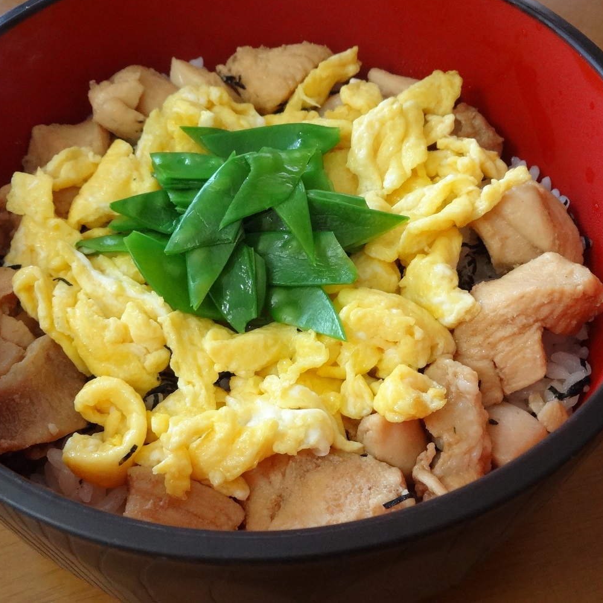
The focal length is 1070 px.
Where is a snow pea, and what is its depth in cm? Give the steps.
Position in the image: (267, 139)
Edge pixels: (180, 128), (340, 137)
Size in pixels = √((340 - 180)² + (137 - 128)²) = 160 px
Actual size ≈ 3.8 cm
Distance = focal length · actual size / size in pixels = 1070 · 3.8 / 160 = 25.4 cm
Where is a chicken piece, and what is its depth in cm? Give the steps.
Position in the image: (320, 490)
Edge pixels: (247, 497), (405, 484)
Size in pixels = √((405 - 247)² + (497 - 484)²) = 159 px
Actual size ≈ 3.0 cm
Distance = focal length · actual size / size in pixels = 1070 · 3.0 / 159 = 20.2 cm
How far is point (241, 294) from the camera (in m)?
0.230
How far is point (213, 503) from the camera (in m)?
0.207
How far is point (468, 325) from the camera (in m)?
0.225
